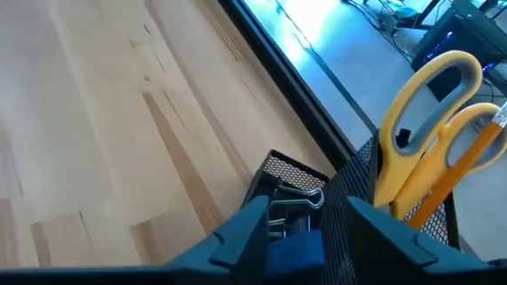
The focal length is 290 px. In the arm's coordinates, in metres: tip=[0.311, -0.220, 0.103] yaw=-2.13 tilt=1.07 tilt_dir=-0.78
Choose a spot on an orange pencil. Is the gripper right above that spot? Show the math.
Orange pencil: pixel (442, 188)
Going straight down, the gripper lands at: (237, 282)
Gap right in the picture ≈ 0.090 m
Gap up in the picture ≈ 0.034 m
Picture right, in the arm's axes = (cos(yaw), sin(yaw)) = (cos(-2.13), sin(-2.13)) = (-0.531, -0.848)
Picture up, in the arm's axes = (-sin(yaw), cos(yaw)) = (0.848, -0.531)
Move = gap right × picture right + gap up × picture up = 0.090 × (-0.531, -0.848) + 0.034 × (0.848, -0.531) = (-0.019, -0.094) m
New position = tip + move = (0.311, -0.220) + (-0.019, -0.094) = (0.292, -0.314) m
Distance to move = √((-0.019)² + (-0.094)²) = 0.096 m
Lined up (within 0.02 m)? 0.096 ≥ 0.02, so no
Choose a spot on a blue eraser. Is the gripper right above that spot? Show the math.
Blue eraser: pixel (296, 253)
Going straight down, the gripper lands at: (237, 282)
Gap right in the picture ≈ 0.021 m
Gap up in the picture ≈ 0.005 m
Picture right, in the arm's axes = (cos(yaw), sin(yaw)) = (cos(-2.13), sin(-2.13)) = (-0.531, -0.848)
Picture up, in the arm's axes = (-sin(yaw), cos(yaw)) = (0.848, -0.531)
Move = gap right × picture right + gap up × picture up = 0.021 × (-0.531, -0.848) + 0.005 × (0.848, -0.531) = (-0.007, -0.020) m
New position = tip + move = (0.311, -0.220) + (-0.007, -0.020) = (0.304, -0.240) m
Distance to move = √((-0.007)² + (-0.020)²) = 0.021 m
Lined up (within 0.02 m)? 0.021 ≥ 0.02, so no
